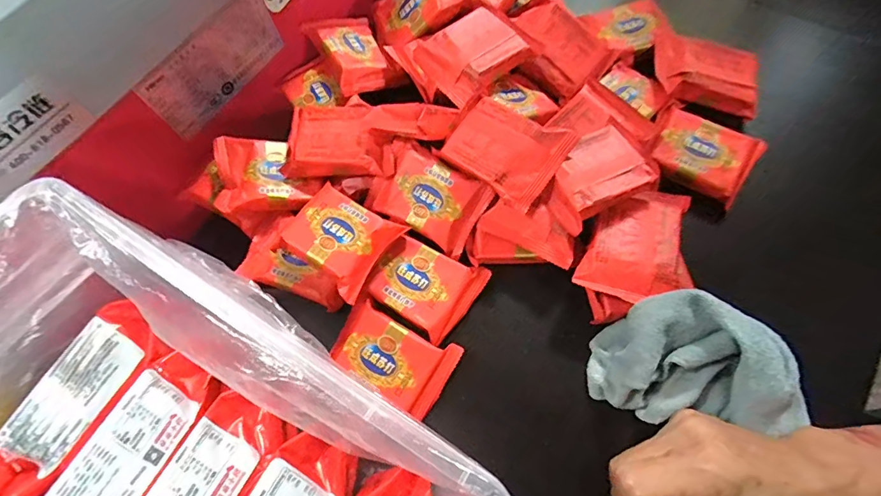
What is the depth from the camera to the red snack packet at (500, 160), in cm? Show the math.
Opposite edges: (464, 116), (553, 175)
Real size across the line of sight: about 7.7 cm
Size in pixels = sqrt((553 - 464)^2 + (175 - 116)^2) = 107 px
Focal length: about 440 px
Distance = focal length * real size / size in pixels = 440 * 7.7 / 107 = 31.7 cm
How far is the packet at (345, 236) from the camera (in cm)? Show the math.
Opposite edges: (301, 209), (375, 264)
Real size across the line of sight: about 7.1 cm
Size in pixels = sqrt((375 - 301)^2 + (264 - 209)^2) = 92 px
Distance = focal length * real size / size in pixels = 440 * 7.1 / 92 = 34.0 cm
